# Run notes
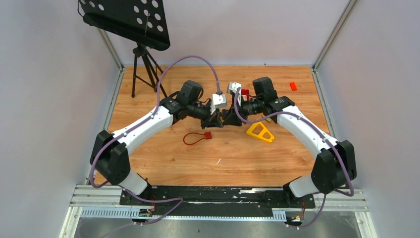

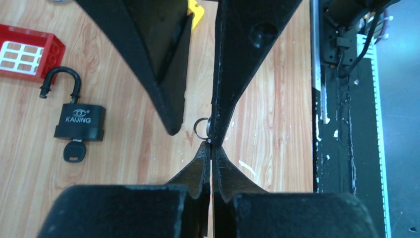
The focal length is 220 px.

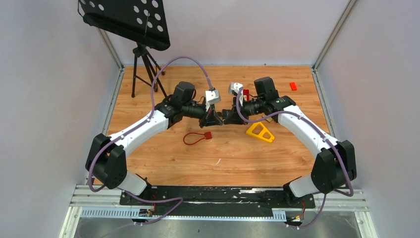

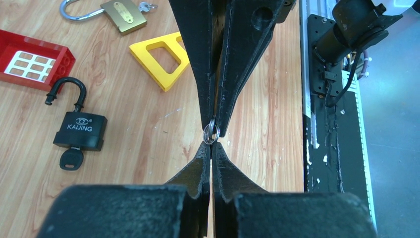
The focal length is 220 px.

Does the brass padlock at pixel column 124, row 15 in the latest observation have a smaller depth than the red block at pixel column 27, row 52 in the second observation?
Nope

